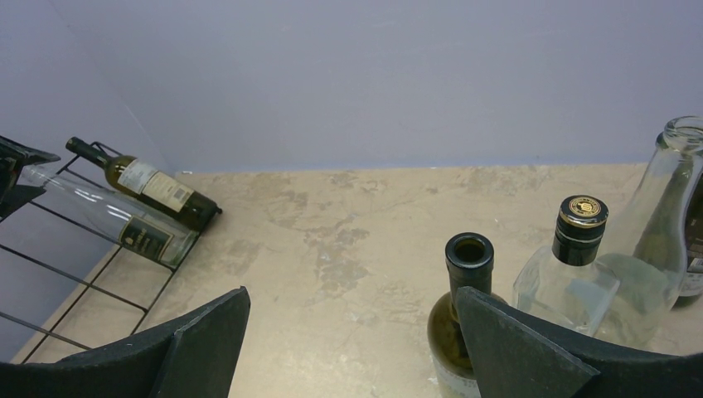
Q1. How far must you still advance to be level with the green labelled bottle seen at (x=469, y=248)?
A: 6.7 cm B: 14.0 cm
A1. A

Q2. For the green labelled bottle seen at (x=469, y=248), what's the left/right correction for the gripper?
A: right: 7.5 cm B: left: 7.5 cm
A2. A

